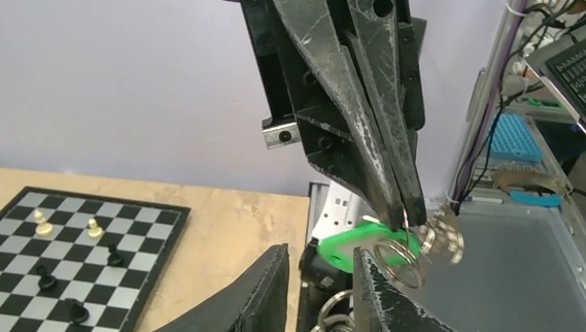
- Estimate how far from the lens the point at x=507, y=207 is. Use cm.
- 91.2 centimetres
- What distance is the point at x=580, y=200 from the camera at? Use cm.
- 213.3 centimetres
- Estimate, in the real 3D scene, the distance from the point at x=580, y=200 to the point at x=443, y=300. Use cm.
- 188.3 centimetres
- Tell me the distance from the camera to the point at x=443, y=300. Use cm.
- 71.8 centimetres
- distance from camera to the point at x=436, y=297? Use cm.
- 72.2 centimetres
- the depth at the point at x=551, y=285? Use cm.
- 75.3 centimetres
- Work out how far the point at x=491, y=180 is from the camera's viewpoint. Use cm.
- 98.3 centimetres
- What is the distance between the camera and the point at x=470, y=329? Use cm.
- 67.4 centimetres
